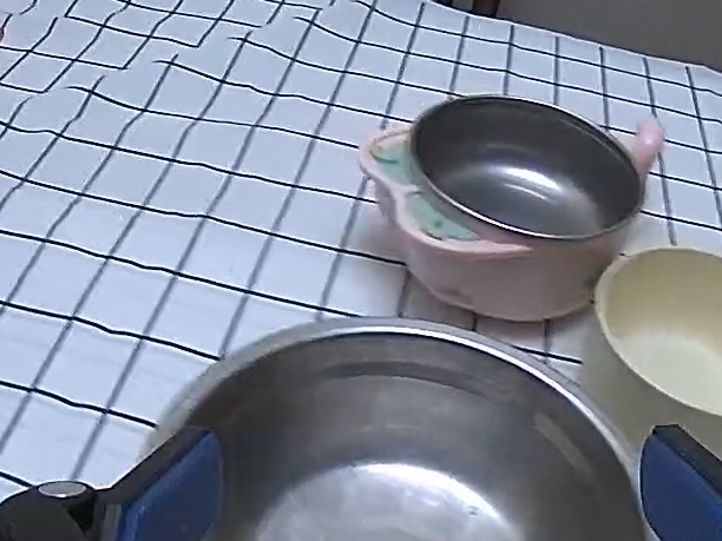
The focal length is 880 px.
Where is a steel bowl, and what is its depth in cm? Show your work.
Pixel: (517, 165)
Edge pixels: (409, 141), (642, 194)
Size in the image = √((642 - 409)² + (194 - 141)²) = 239 px
Real size ≈ 12.7 cm
Distance = focal length · real size / size in the image = 880 · 12.7 / 239 = 46.8 cm
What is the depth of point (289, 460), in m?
0.36
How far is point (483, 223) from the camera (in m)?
0.41
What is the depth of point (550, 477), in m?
0.36
